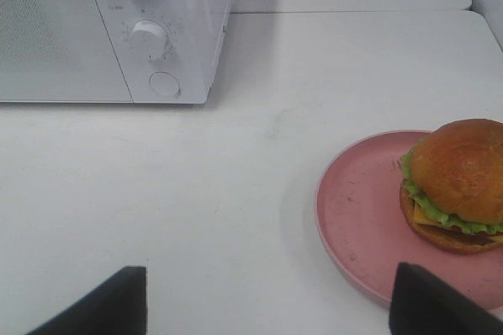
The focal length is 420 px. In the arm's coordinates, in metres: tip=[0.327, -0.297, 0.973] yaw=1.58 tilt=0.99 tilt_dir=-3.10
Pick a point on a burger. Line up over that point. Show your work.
Burger: at (472, 182)
Where the gripper would land: below the image
Error right in the image ≈ 0.153 m
Error up in the image ≈ 0.147 m
Image right, in the arm's axes = (cos(yaw), sin(yaw)) = (cos(1.58), sin(1.58)) = (-0.009, 1.000)
Image up, in the arm's axes = (-sin(yaw), cos(yaw)) = (-1.000, -0.009)
Move = error right × image right + error up × image up = 0.153 × (-0.009, 1.000) + 0.147 × (-1.000, -0.009) = (-0.148, 0.152) m
New position = tip + move = (0.327, -0.297) + (-0.148, 0.152) = (0.179, -0.145) m
Length of the move = √((-0.148)² + 0.152²) = 0.212 m
Lined up before moving (within 0.02 m)? 0.212 ≥ 0.02, so no
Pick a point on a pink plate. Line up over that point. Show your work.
Pink plate: at (361, 218)
Where the gripper would land: below the image
Error right in the image ≈ 0.087 m
Error up in the image ≈ 0.173 m
Image right, in the arm's axes = (cos(yaw), sin(yaw)) = (cos(1.58), sin(1.58)) = (-0.009, 1.000)
Image up, in the arm's axes = (-sin(yaw), cos(yaw)) = (-1.000, -0.009)
Move = error right × image right + error up × image up = 0.087 × (-0.009, 1.000) + 0.173 × (-1.000, -0.009) = (-0.174, 0.085) m
New position = tip + move = (0.327, -0.297) + (-0.174, 0.085) = (0.153, -0.212) m
Length of the move = √((-0.174)² + 0.085²) = 0.194 m
Lined up before moving (within 0.02 m)? 0.194 ≥ 0.02, so no
